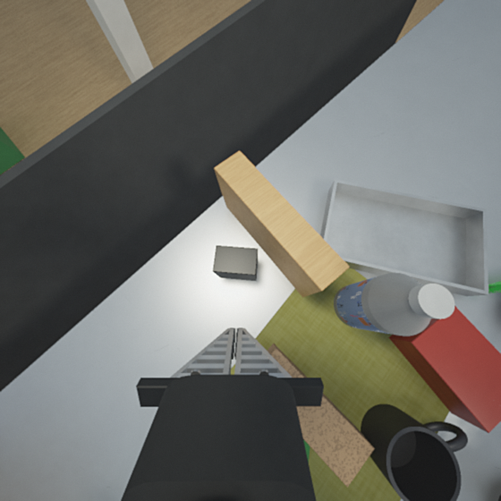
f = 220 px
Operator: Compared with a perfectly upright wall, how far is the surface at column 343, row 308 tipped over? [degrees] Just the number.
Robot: 0
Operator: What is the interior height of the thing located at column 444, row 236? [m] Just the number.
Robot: 0.029
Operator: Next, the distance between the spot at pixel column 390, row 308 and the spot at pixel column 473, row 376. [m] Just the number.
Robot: 0.177
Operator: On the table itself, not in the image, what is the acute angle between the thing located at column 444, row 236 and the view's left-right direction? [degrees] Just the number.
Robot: 15
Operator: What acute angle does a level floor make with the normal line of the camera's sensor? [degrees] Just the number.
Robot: 74
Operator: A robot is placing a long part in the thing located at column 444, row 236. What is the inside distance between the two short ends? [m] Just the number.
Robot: 0.233
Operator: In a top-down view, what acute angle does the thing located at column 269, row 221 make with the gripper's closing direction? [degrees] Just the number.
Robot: 52
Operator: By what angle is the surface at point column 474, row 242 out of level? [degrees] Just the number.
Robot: 90
